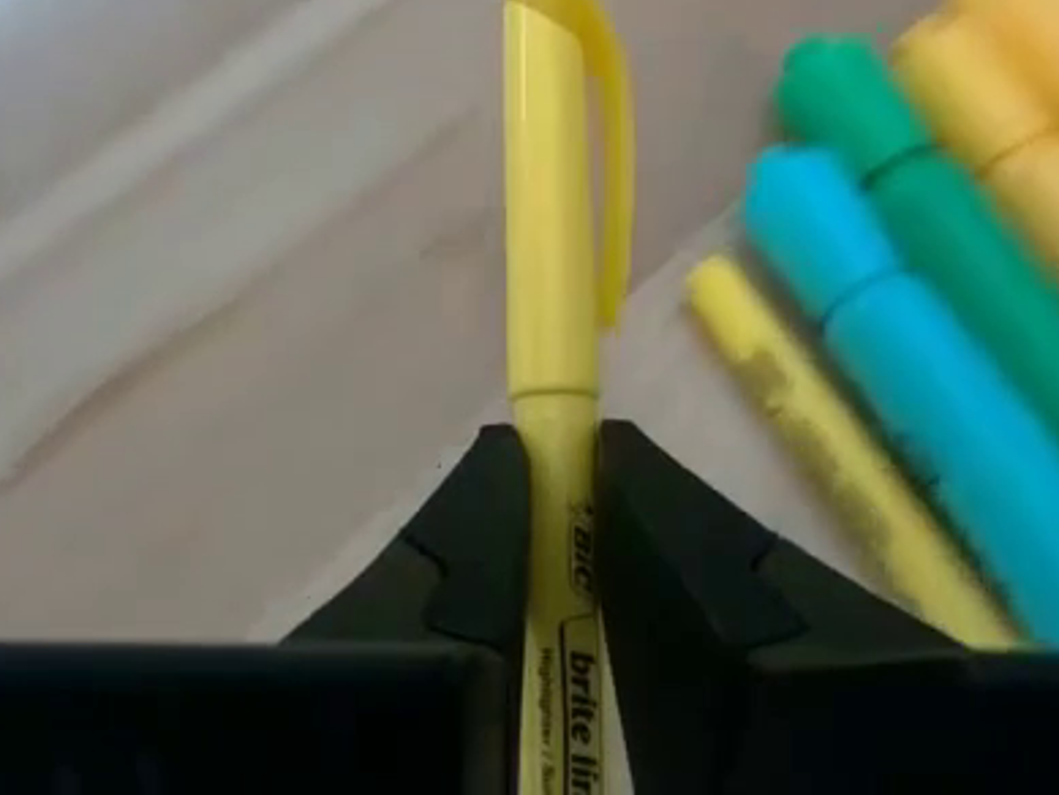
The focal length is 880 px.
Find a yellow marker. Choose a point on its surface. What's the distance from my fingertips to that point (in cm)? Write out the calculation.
Where the fingertips would meet: pixel (530, 468), depth ~ 11.0 cm
Yellow marker: pixel (807, 412), depth ~ 13.7 cm
Forward = object depth - fingertip depth = 13.7 - 11.0 = 2.7 cm
Right of the fingertips ~ 4.6 cm
Down from the fingertips ~ -0.4 cm
Straight-line distance = sqrt(forward**2 + right**2 + down**2) = sqrt(2.7**2 + 4.6**2 + (-0.4)**2) = 5.3 cm
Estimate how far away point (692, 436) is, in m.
0.142
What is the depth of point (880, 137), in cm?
14.6
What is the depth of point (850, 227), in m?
0.140
